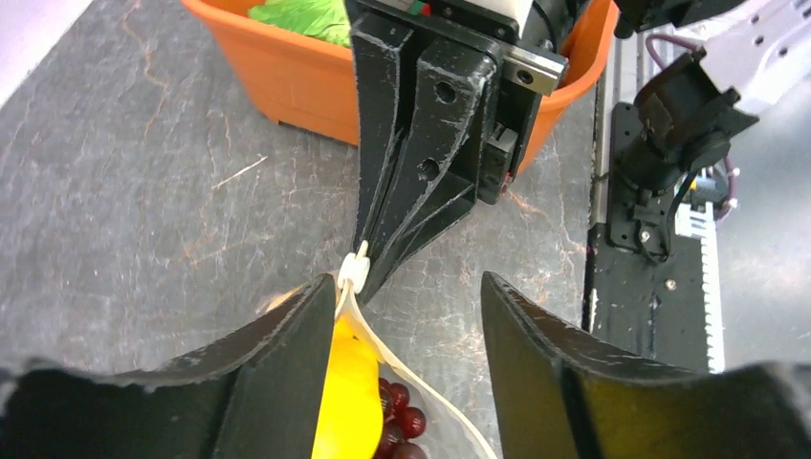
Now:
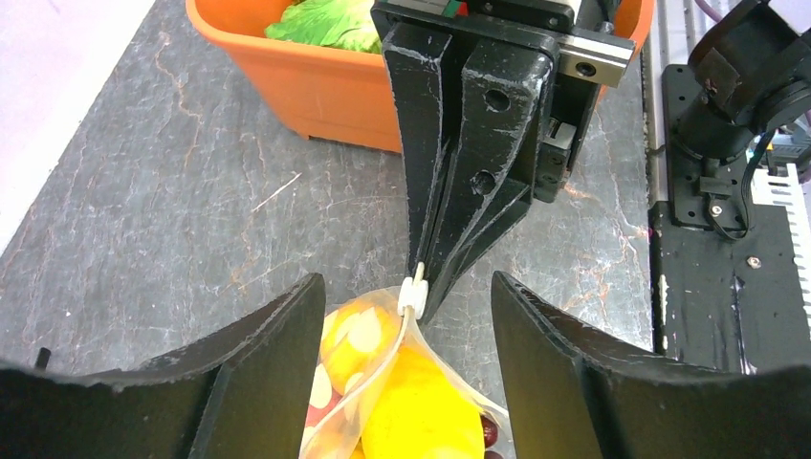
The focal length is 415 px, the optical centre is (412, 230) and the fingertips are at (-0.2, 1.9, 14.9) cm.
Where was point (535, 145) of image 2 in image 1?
[478, 143]
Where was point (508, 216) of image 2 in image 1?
[452, 211]
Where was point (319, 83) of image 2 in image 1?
[296, 71]
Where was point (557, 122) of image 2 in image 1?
[502, 128]
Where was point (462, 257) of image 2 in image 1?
[406, 244]
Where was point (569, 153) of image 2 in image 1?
[511, 157]
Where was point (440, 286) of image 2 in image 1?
[381, 267]
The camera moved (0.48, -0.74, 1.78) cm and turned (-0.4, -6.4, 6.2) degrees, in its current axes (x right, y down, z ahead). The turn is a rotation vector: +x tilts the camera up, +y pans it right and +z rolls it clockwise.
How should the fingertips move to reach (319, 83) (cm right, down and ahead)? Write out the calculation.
Same point in image 1: (296, 71)
Lens distortion: small, but the point shifts too little to triangulate reliably
Depth: about 35.0 cm
Right of the camera = (x - centre x) * depth / focal length = (319 - 412) * 35.0 / 415 = -7.8 cm
Down from the camera = (y - centre y) * depth / focal length = (83 - 230) * 35.0 / 415 = -12.4 cm
From the fingertips = (right, down, depth) - fingertips = (-7.8, -12.4, 35.0) - (-0.2, 1.9, 14.9) = (-7.6, -14.3, 20.1) cm
Would the fingertips close on that exact spot? no
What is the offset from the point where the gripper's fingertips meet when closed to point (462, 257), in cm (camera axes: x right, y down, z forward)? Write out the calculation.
Same point in image 1: (406, 244)
Lens distortion: small
Without the rotation = (406, 244) rotated by (0.4, 6.4, -6.2) degrees = (454, 239)
Parallax in y = 239 - 257 = -18 px
Pixels from centre = 239 - 230 = 9 px
Depth = (focal length * move down - pixels from centre * move ahead) / parallax = (415 * (-0.74) - 9 * 1.78) / (-18) = (-307.1 - 16.02) / (-18) = -323.12 / (-18) = 18.0 cm
Right of the camera = (x - centre x) * depth / focal length = (462 - 412) * 18.0 / 415 = 2.2 cm
Down from the camera = (y - centre y) * depth / focal length = (257 - 230) * 18.0 / 415 = 1.2 cm
From the fingertips = (right, down, depth) - fingertips = (2.2, 1.2, 18.0) - (-0.2, 1.9, 14.9) = (2.4, -0.7, 3.1) cm
Would the fingertips close on that exact spot? no
